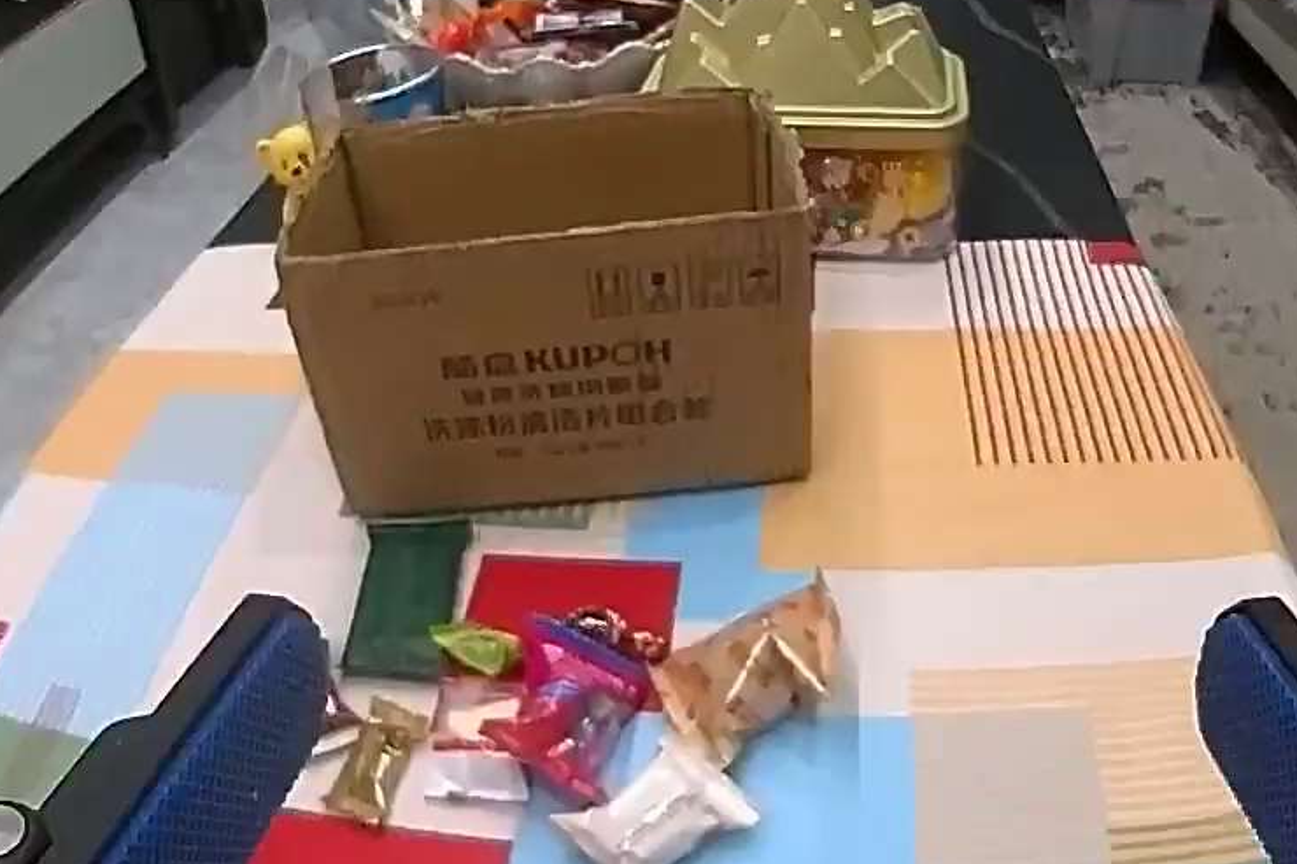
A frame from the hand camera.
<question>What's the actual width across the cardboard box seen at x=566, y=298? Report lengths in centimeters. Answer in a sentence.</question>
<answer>The cardboard box seen at x=566, y=298 has a width of 22.5 cm.</answer>
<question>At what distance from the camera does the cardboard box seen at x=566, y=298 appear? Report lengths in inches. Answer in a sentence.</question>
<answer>Relative to the camera, the cardboard box seen at x=566, y=298 sits at a depth of 17.6 in.</answer>
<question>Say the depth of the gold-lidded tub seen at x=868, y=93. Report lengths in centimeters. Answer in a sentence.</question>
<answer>Looking through the camera, the gold-lidded tub seen at x=868, y=93 is about 64.7 cm away.</answer>
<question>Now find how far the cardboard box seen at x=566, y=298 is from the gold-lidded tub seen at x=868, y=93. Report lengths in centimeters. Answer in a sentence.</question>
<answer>Measured point to point, the gold-lidded tub seen at x=868, y=93 and the cardboard box seen at x=566, y=298 are 27.6 cm apart.</answer>
